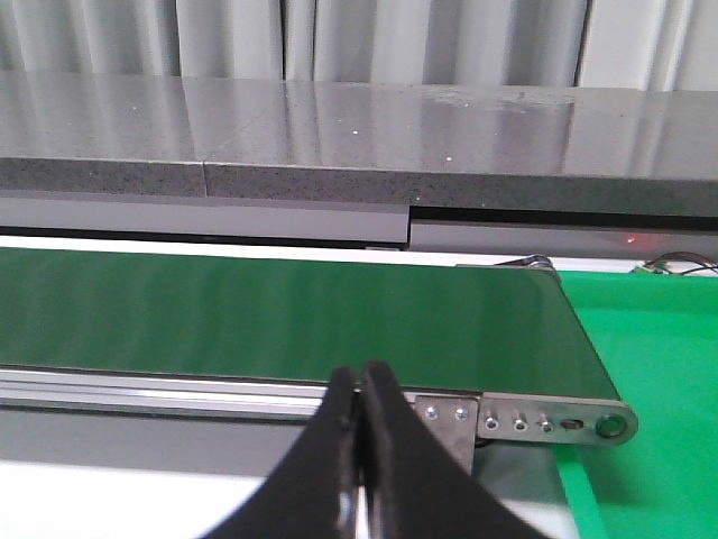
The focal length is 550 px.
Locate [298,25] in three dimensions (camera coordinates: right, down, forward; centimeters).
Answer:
(-11.5, -47.1, 113.3)

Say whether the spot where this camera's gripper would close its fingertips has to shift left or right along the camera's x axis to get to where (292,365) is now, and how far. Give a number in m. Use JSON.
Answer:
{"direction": "left", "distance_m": 0.039}

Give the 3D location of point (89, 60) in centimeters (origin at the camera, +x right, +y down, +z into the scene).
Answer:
(-57.6, -42.4, 120.5)

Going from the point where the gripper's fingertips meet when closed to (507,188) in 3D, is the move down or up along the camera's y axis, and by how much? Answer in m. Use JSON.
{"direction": "up", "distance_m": 0.102}

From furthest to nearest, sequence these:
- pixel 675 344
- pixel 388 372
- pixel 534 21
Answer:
pixel 534 21
pixel 675 344
pixel 388 372

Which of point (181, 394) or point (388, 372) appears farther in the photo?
point (181, 394)

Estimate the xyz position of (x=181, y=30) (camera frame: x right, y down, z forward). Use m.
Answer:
(-0.363, -0.470, 1.161)

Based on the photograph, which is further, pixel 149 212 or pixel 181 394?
pixel 149 212

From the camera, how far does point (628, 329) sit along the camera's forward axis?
0.471 m

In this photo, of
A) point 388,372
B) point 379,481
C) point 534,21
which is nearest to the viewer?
point 379,481

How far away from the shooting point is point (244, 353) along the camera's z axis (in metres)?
0.323

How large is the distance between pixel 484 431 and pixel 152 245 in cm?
45.6

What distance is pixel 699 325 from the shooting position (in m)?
0.476

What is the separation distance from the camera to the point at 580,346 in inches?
13.12

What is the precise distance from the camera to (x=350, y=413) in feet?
0.299

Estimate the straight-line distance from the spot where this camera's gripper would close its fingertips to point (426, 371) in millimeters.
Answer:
199

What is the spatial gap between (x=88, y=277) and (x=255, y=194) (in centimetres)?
22.5

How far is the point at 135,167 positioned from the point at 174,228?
0.260 ft

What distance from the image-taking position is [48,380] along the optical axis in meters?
0.309

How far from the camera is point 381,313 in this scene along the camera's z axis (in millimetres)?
365

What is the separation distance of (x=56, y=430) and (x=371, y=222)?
0.361 metres

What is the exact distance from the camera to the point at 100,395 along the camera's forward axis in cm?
31.0

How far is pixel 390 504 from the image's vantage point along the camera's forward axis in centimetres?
6.8

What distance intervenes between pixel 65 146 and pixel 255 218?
0.767 feet

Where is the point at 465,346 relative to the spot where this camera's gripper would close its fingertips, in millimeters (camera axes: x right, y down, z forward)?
(63, 22, 214)

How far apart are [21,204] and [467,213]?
1.647 ft
